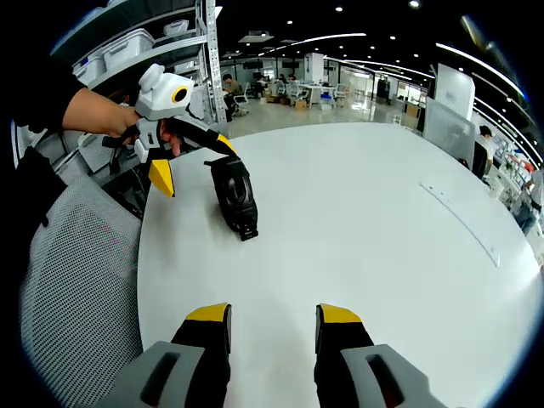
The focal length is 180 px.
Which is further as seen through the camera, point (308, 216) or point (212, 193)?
point (212, 193)

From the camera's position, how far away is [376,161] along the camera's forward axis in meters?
0.367

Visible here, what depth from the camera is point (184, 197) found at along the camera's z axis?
308 mm

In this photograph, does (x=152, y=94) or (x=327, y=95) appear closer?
(x=152, y=94)

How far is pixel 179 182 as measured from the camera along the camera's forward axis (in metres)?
0.361

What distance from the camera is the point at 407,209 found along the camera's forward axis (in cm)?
24.8

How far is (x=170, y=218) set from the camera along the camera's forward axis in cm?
26.9

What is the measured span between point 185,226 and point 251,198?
114mm

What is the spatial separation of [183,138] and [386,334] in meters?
0.398

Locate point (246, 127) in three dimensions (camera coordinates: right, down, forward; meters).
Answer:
(-0.520, -1.621, 2.972)

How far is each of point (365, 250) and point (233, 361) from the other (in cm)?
19.7

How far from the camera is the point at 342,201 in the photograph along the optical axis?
271 mm

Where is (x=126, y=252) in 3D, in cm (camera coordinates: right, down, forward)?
(-25.1, 6.1, 22.4)

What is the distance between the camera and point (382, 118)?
9.732ft

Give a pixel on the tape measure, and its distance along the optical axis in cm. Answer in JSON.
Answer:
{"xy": [234, 198], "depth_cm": 22.5}

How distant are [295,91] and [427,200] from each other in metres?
4.338

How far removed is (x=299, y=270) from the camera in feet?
0.638

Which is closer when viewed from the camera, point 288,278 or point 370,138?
point 288,278

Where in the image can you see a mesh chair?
(77, 281)
